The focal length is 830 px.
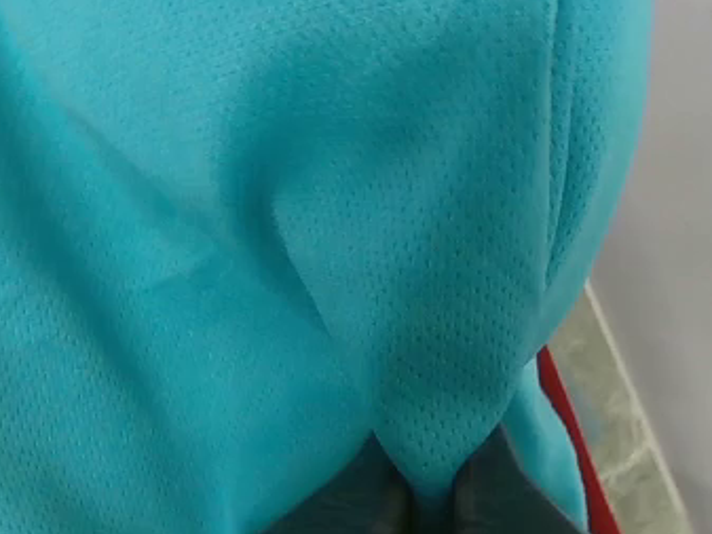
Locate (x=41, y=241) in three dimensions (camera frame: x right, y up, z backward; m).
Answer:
(-0.065, 0.005, -0.183)

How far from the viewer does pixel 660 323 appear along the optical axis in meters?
0.375

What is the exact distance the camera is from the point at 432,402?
0.372ft

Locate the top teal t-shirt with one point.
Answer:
[205, 235]

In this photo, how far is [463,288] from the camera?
0.370ft

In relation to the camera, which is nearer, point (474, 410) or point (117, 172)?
point (474, 410)

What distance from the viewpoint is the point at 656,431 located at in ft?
1.304

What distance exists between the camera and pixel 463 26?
0.365 ft

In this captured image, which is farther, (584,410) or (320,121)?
(584,410)

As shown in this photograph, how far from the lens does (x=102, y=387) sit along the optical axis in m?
0.183

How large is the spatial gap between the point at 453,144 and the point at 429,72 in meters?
0.010

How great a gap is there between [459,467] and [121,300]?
10.1 centimetres

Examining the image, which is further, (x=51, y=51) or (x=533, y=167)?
(x=51, y=51)

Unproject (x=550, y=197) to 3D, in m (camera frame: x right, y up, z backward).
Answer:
(0.028, 0.010, -0.117)

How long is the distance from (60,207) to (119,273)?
18mm

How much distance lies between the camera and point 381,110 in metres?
0.120

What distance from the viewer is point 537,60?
0.363 feet
